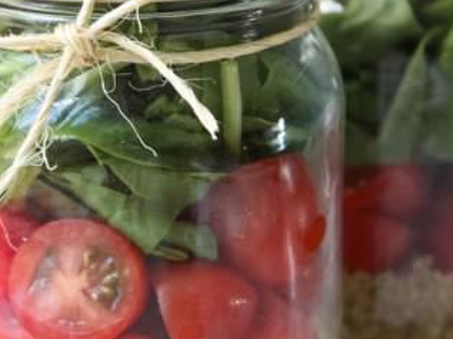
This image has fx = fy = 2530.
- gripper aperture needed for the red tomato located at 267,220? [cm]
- 2.3 cm
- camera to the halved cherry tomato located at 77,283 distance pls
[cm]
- 52.9 cm
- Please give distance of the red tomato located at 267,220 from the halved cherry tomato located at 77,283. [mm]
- 43 mm
